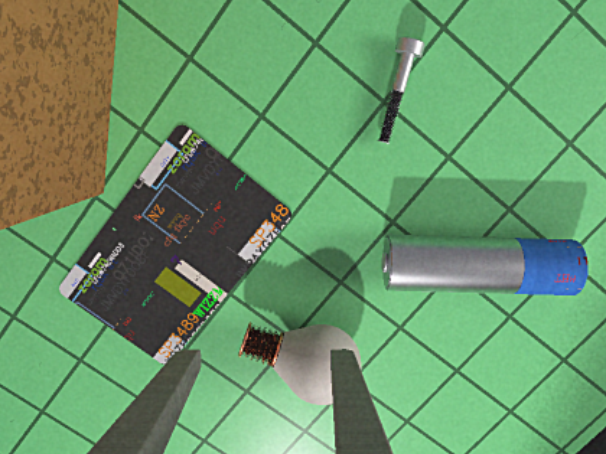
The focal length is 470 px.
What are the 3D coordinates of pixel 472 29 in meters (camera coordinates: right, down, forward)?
(0.059, -0.069, 0.164)

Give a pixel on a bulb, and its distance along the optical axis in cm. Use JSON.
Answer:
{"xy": [300, 356], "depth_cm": 16.7}

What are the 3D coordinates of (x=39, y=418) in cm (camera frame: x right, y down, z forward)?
(-11.5, 8.4, 20.5)

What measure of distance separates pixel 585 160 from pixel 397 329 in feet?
0.317

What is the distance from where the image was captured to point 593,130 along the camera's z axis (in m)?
0.170

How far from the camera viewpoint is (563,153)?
173mm

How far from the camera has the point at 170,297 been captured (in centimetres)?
19.0

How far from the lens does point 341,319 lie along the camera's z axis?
0.190 m

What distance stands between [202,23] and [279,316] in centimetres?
11.3

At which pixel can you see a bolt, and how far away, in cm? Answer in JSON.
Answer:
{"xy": [400, 81], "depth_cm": 16.2}

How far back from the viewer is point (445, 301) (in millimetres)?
187

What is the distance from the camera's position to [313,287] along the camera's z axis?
188 millimetres

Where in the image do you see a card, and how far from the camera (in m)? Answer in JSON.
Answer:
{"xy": [175, 245], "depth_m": 0.185}

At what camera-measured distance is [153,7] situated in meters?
0.166

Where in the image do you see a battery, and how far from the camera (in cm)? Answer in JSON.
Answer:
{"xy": [484, 265], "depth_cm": 16.2}

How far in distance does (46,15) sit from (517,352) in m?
0.202

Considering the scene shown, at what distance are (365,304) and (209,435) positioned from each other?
92mm

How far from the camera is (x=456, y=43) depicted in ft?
0.542
